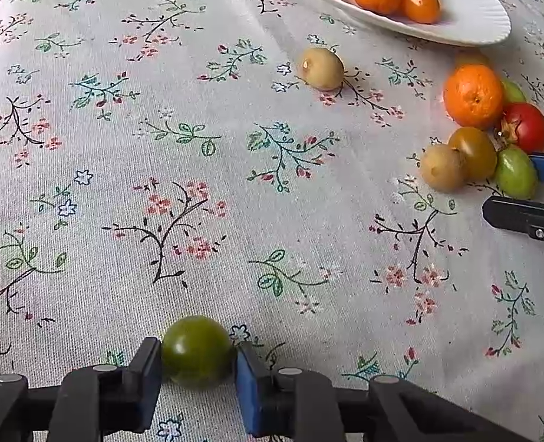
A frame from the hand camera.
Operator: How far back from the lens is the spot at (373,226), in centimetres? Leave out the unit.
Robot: 20.8
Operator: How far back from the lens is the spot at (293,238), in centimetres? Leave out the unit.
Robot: 19.6
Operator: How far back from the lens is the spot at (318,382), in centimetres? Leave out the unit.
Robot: 9.7
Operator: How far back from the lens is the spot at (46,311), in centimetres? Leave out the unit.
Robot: 15.7
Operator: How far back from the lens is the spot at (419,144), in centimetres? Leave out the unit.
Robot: 24.7
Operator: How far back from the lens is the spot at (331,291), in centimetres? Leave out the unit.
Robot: 18.5
